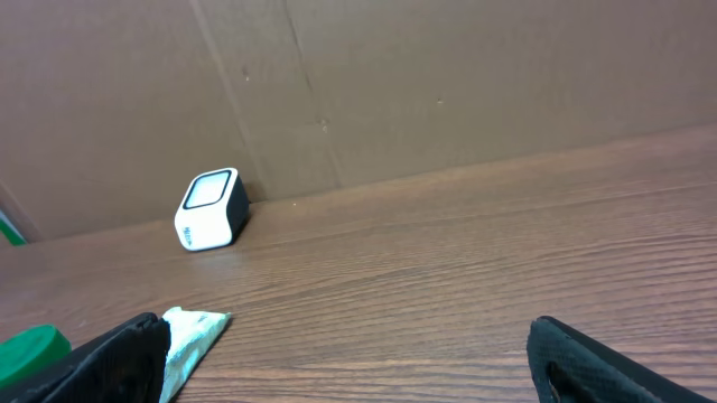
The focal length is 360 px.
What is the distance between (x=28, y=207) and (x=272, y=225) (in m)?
0.649

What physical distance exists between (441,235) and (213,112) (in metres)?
0.448

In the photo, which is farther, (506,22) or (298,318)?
(506,22)

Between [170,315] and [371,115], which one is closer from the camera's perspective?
[170,315]

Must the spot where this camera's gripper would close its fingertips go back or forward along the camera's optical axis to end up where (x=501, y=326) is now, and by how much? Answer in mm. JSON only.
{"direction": "forward", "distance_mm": 212}

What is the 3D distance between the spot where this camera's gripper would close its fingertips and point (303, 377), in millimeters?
251

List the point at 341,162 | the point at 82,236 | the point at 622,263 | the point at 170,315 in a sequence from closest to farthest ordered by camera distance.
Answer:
the point at 622,263, the point at 170,315, the point at 341,162, the point at 82,236

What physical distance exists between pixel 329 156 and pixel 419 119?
166mm

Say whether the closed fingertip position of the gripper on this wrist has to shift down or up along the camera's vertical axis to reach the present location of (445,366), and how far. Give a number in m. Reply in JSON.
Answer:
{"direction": "down", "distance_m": 0.097}

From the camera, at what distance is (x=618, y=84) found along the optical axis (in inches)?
20.27

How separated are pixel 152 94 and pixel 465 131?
0.542 m

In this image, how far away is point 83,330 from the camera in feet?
1.512

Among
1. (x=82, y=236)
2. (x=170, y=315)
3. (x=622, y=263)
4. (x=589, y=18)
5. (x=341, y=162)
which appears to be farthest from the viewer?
(x=82, y=236)

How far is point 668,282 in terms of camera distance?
30.1 cm

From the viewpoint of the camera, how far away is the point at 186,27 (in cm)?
57.3

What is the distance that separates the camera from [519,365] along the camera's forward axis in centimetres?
27.0

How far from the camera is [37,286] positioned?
2.031ft

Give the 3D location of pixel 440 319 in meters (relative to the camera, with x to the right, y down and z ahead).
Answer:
(0.078, 0.109, 0.329)

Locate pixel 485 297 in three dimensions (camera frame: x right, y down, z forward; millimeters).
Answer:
(122, 91, 339)

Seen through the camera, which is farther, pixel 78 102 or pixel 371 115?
pixel 78 102

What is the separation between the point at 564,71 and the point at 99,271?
79.7cm

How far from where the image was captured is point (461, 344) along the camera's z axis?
301 mm

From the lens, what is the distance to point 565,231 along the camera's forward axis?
1.289ft

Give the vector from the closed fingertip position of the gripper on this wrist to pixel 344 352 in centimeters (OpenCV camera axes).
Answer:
(-0.9, 10.1, 23.0)

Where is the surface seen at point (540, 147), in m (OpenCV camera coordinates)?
(0.294, -0.084, 0.574)

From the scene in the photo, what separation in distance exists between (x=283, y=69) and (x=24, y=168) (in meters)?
0.637

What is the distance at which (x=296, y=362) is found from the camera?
32.8 cm
